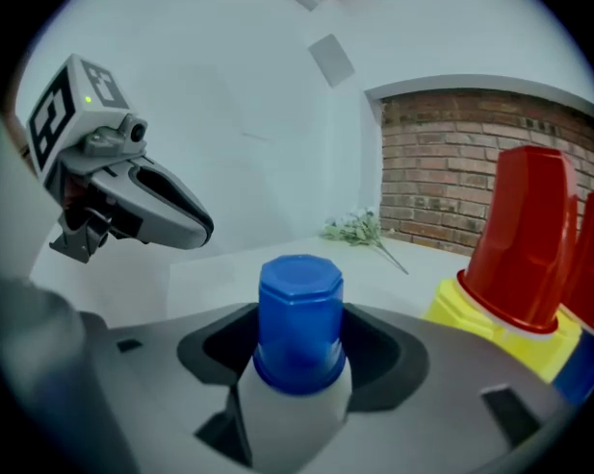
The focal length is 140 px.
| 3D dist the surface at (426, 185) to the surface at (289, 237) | 63.1 cm |
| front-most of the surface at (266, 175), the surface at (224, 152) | the surface at (224, 152) |
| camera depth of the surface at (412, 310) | 13.8 cm |
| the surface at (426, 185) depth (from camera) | 47.9 cm |
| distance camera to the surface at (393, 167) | 57.6 cm |
